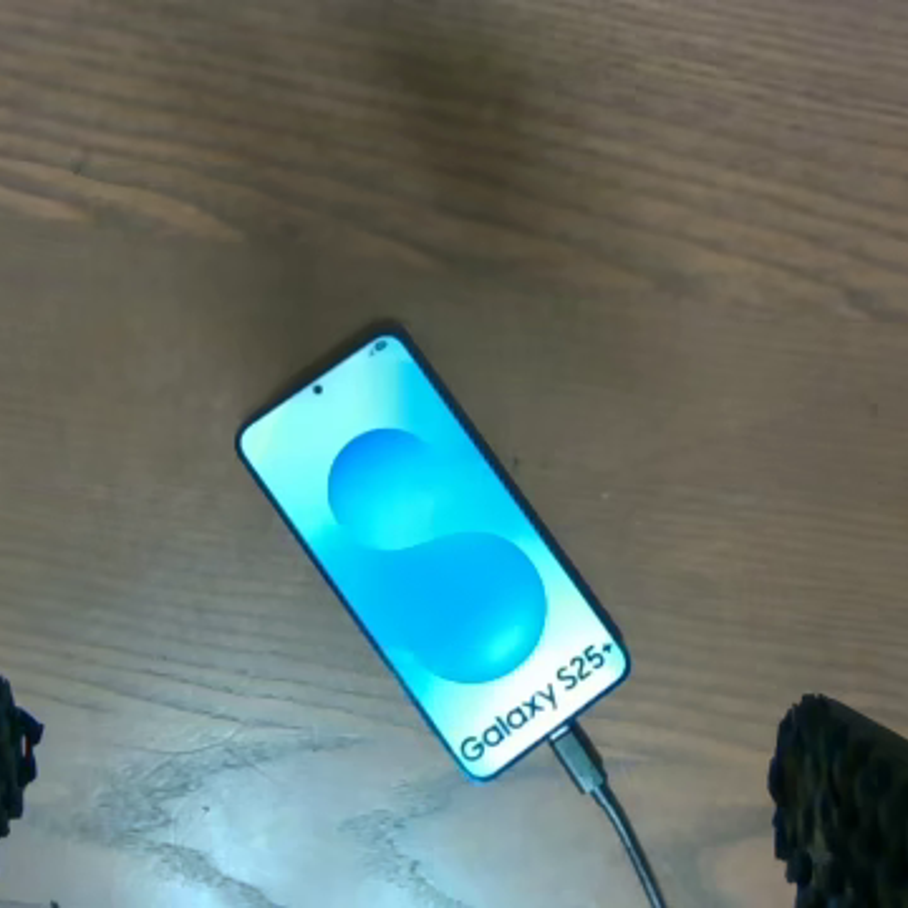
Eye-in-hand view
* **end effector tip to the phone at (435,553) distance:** 20.4 centimetres
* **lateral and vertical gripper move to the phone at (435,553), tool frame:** 1.3 centimetres to the right, then 9.2 centimetres down
